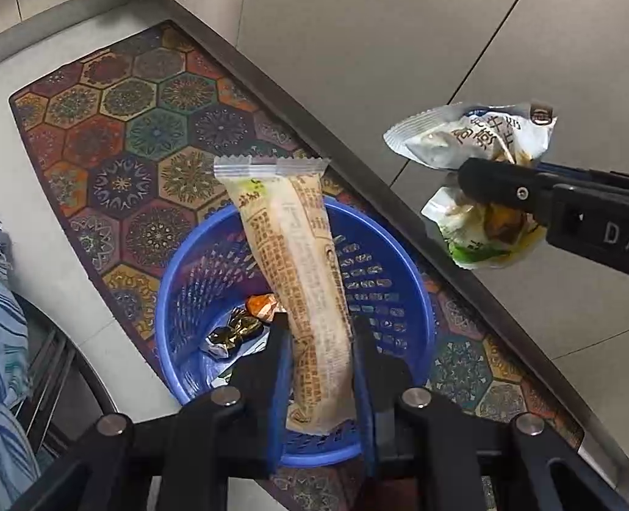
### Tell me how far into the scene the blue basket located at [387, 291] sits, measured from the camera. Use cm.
38.9 centimeters

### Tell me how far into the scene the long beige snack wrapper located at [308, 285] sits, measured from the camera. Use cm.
11.8 centimeters

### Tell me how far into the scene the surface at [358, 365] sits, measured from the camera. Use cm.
10.1 centimeters

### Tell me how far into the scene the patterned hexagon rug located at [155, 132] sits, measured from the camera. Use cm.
62.0 centimeters

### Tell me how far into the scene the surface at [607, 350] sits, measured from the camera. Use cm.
42.9 centimeters

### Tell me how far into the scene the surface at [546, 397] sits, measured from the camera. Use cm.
60.2 centimeters

